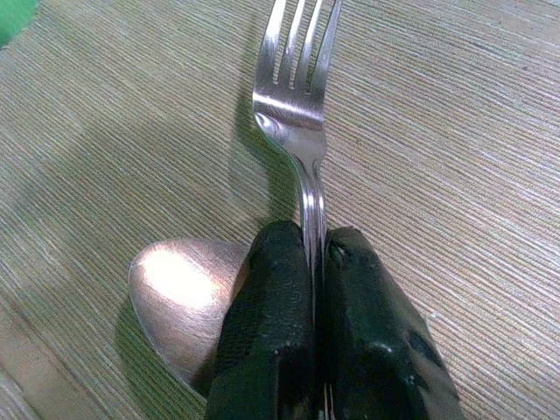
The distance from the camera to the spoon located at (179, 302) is 9.4 cm.
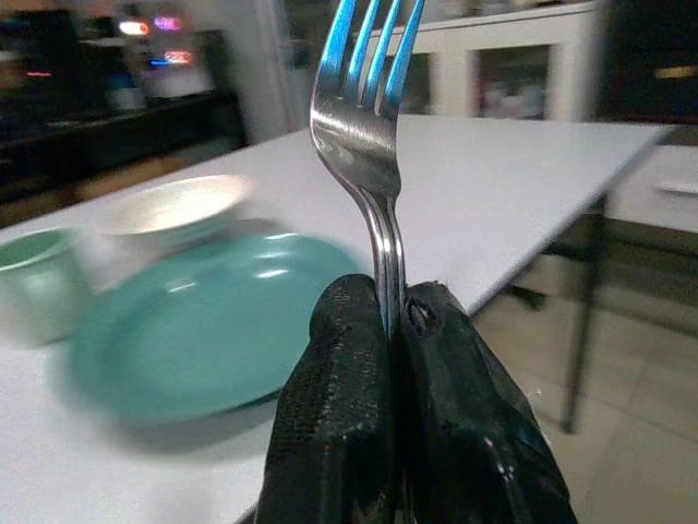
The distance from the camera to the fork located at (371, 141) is 11.8 cm.
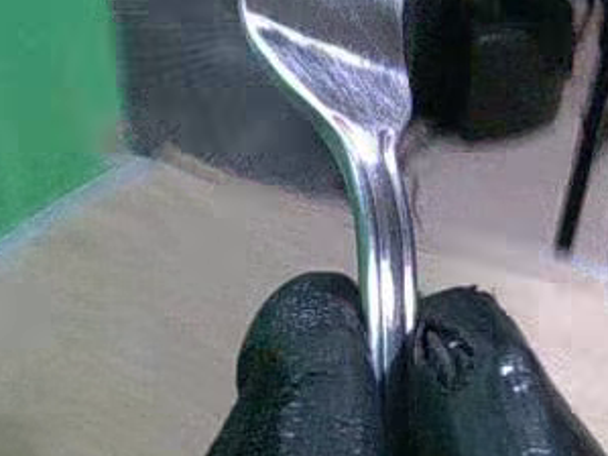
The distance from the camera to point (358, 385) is 7.3 cm.
